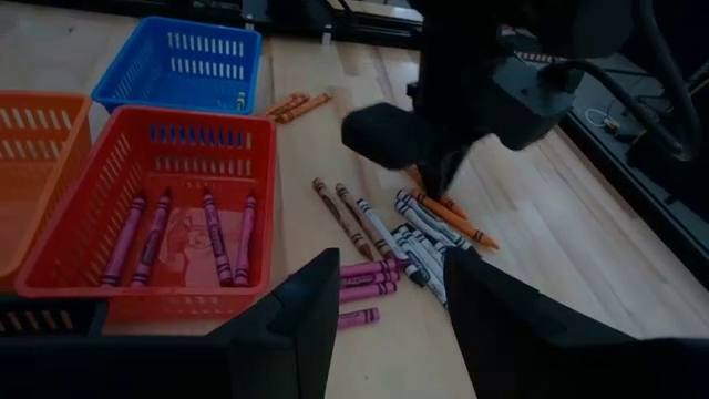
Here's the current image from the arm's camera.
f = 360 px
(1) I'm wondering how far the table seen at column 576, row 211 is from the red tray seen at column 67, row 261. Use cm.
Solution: It's about 42.9 centimetres.
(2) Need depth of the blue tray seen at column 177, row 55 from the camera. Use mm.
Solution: Maybe 375 millimetres.
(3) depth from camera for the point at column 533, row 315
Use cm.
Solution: 6.5 centimetres or so.
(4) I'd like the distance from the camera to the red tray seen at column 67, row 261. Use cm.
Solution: 19.2 centimetres or so.
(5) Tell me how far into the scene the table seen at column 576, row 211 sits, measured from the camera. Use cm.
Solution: 37.7 centimetres from the camera.
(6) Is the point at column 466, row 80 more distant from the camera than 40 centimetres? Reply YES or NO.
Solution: NO.
